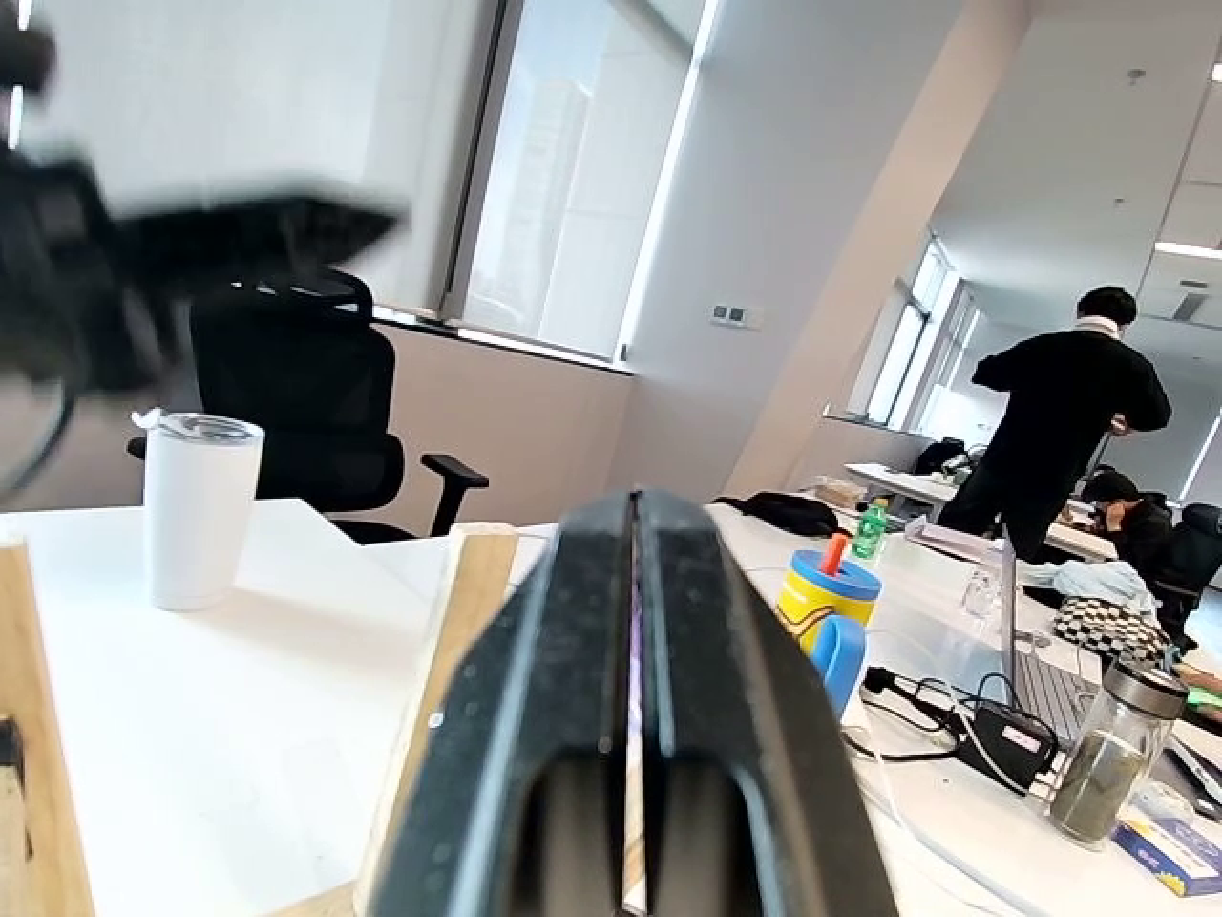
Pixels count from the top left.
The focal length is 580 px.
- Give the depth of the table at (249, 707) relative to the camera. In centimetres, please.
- 45.1 cm
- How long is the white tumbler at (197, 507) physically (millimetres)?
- 182 mm
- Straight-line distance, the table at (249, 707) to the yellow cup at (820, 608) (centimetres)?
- 47.2 cm
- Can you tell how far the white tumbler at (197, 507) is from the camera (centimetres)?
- 51.0 cm
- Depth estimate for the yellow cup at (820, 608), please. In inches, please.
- 20.0 in
